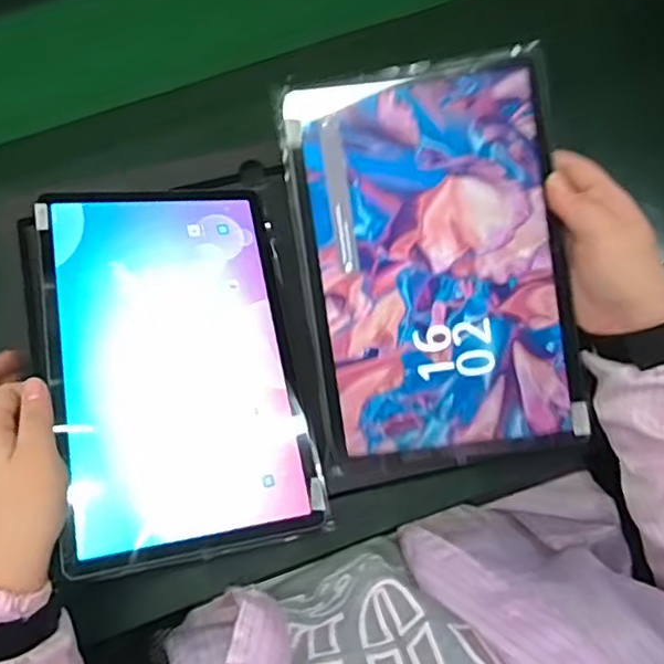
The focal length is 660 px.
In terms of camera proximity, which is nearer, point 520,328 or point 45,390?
point 45,390

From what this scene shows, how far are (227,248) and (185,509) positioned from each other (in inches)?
7.39

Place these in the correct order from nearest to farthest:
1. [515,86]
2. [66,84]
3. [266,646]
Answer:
[266,646], [515,86], [66,84]

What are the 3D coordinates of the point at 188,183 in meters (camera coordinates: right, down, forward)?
(-0.112, -0.116, 0.493)

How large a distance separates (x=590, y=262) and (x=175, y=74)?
1.811 ft

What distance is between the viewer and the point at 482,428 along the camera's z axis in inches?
17.88

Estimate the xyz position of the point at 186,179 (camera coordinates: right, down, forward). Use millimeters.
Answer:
(-114, -119, 494)

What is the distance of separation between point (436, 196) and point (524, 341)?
0.112 m

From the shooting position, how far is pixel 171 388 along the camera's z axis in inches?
17.24

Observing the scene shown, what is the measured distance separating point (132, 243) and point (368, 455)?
22.3 centimetres

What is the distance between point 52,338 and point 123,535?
0.428 ft

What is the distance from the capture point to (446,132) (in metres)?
0.427

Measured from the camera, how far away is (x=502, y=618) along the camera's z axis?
31.3 centimetres

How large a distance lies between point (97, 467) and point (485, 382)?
25.5 centimetres

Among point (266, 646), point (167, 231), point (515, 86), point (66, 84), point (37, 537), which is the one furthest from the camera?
point (66, 84)

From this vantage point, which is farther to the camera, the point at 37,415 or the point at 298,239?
the point at 298,239

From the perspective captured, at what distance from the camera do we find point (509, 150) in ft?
1.407

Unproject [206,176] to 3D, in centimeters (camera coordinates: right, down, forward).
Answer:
(-9.9, -12.3, 49.9)

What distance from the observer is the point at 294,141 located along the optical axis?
16.88 inches

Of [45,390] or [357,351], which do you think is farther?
[357,351]

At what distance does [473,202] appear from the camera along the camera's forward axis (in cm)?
43.3

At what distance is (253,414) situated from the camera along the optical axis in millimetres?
454

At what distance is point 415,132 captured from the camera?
0.426m
